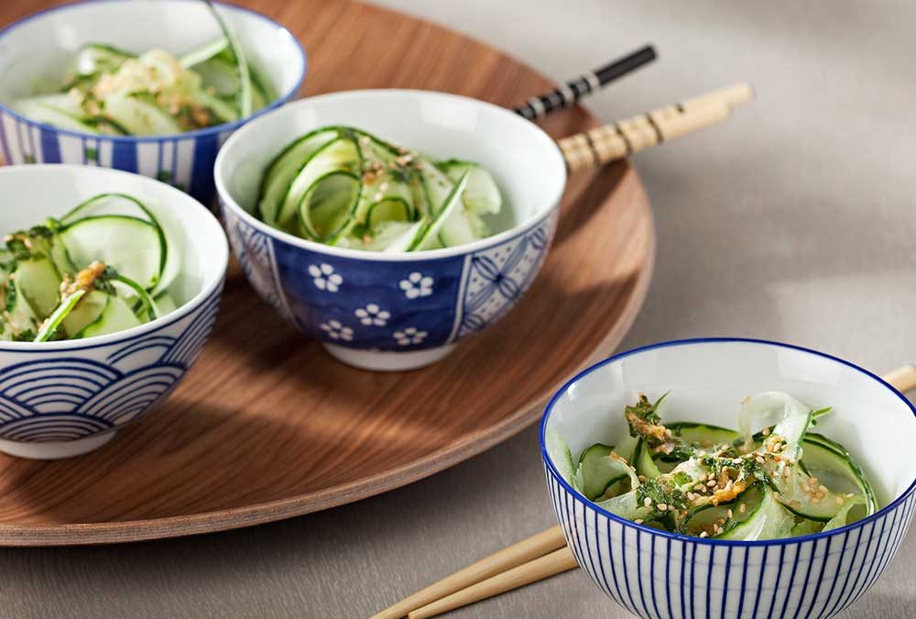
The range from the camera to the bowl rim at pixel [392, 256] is 647 mm.
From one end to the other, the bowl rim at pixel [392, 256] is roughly 117 mm.
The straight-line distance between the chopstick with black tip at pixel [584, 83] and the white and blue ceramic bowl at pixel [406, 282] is 214 mm.
